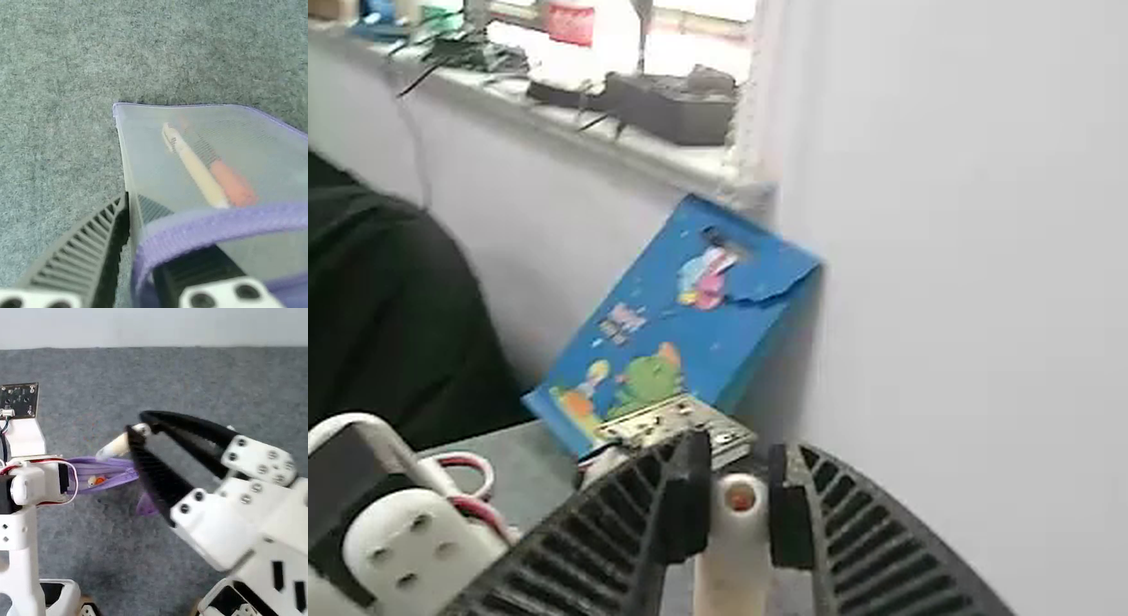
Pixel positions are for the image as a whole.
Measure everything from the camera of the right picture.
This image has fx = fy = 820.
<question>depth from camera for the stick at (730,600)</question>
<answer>Around 131 millimeters</answer>
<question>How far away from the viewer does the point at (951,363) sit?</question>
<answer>Around 626 millimeters</answer>
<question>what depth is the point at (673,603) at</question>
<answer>Around 606 millimeters</answer>
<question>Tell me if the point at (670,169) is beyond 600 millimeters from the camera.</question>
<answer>Yes</answer>
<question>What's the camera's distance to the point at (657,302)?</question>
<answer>Around 784 millimeters</answer>
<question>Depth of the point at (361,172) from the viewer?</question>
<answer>Around 1554 millimeters</answer>
